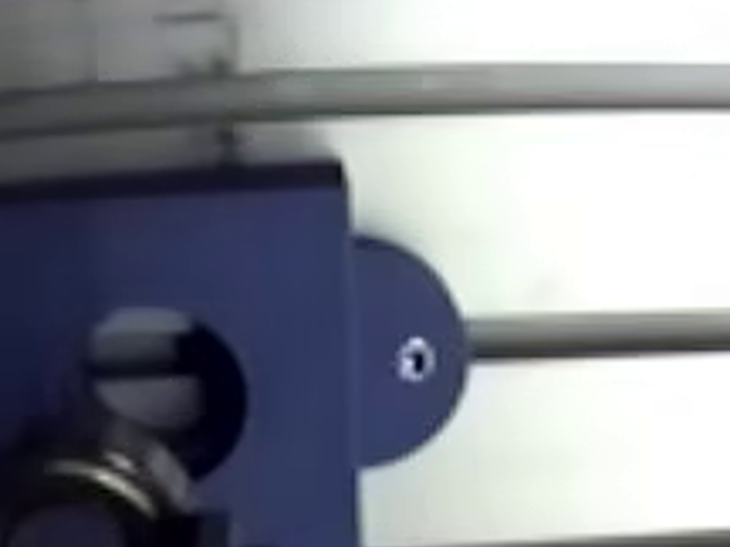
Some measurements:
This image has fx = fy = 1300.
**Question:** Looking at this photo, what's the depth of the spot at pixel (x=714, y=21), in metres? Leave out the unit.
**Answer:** 0.243

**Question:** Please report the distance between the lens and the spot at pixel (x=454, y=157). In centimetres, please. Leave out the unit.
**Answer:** 24.7

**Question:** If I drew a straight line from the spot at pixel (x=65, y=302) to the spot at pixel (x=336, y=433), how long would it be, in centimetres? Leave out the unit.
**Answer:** 5.4

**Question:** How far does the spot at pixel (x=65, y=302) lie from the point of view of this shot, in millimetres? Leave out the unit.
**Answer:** 224

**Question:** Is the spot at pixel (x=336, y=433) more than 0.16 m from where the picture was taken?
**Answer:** Yep

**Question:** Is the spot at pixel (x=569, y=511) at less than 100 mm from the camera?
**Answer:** Nope

